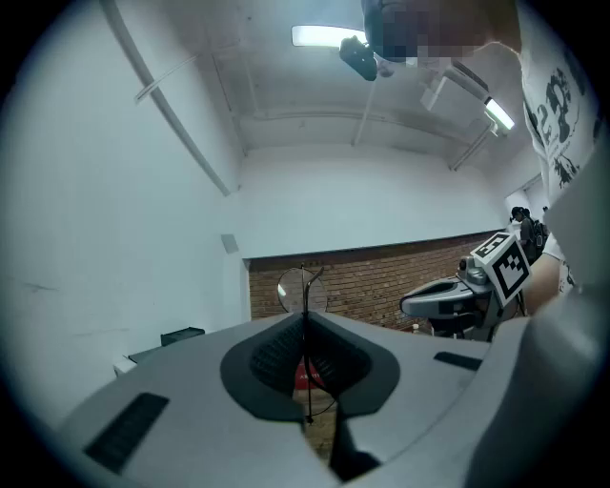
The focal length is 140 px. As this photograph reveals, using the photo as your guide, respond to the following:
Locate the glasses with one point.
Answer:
(298, 291)

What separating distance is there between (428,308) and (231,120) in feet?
8.44

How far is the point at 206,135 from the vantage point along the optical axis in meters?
1.06

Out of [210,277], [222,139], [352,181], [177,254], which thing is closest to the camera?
[177,254]

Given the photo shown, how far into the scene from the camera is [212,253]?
1302 millimetres

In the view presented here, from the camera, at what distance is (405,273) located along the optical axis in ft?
5.91

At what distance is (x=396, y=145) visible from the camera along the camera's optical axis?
218.3 cm

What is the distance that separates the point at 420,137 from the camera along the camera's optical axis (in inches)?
76.64

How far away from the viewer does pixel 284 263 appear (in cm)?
180.8

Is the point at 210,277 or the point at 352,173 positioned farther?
the point at 352,173

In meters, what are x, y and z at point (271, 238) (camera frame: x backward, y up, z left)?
(-1.722, 0.075, 0.425)

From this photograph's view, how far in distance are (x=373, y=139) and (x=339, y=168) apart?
38.84 inches

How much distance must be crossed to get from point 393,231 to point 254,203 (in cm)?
191.0

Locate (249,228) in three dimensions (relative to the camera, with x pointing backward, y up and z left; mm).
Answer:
(-1746, 210, 718)

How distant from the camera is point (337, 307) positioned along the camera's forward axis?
1674 mm

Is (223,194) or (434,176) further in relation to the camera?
(434,176)

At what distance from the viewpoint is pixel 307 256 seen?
183.1cm

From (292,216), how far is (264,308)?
1198 mm
